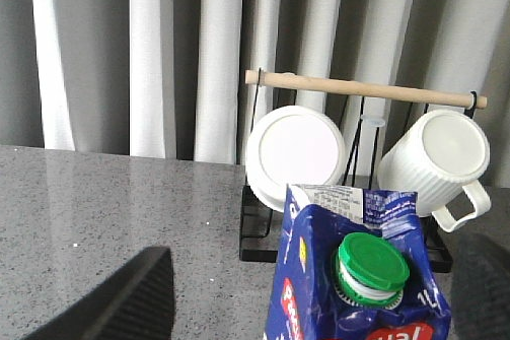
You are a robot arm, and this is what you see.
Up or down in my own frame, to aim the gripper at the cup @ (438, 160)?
down
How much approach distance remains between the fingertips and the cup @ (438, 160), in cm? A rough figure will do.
32 centimeters
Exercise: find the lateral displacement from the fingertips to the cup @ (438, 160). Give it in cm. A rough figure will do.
right: 11 centimeters
